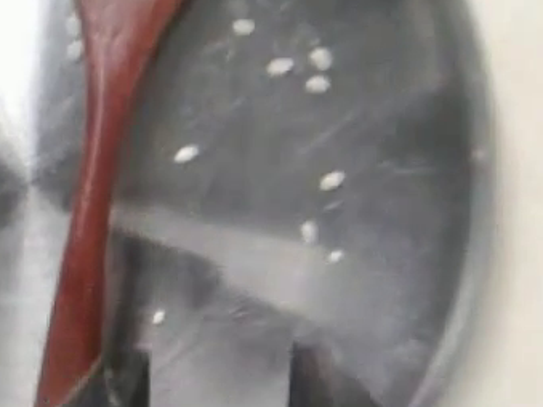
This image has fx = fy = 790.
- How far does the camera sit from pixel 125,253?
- It's about 178 mm away.
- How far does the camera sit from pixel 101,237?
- It's about 171 mm away.
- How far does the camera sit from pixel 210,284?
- It's about 180 mm away.
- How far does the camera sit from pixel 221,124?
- It's about 180 mm away.
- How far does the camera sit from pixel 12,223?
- It's about 174 mm away.
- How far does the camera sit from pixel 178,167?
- It's about 179 mm away.
